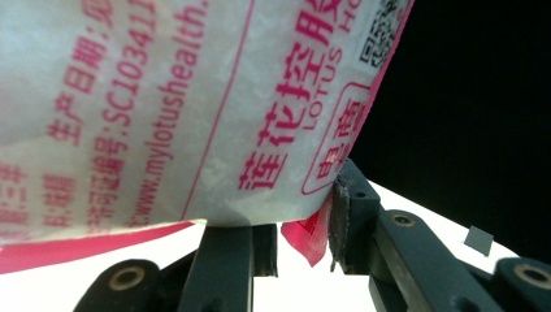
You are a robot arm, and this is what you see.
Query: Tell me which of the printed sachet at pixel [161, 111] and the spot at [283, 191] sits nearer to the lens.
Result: The printed sachet at pixel [161, 111], by the look of it.
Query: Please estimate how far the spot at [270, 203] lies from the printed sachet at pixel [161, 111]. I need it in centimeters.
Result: approx 3.4 cm
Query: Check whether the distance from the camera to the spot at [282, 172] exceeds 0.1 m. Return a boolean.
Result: False
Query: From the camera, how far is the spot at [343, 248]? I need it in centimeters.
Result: It's about 7.8 cm away.
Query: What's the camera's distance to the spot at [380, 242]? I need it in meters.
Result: 0.071 m.
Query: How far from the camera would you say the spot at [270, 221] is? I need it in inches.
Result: Maybe 2.9 in.
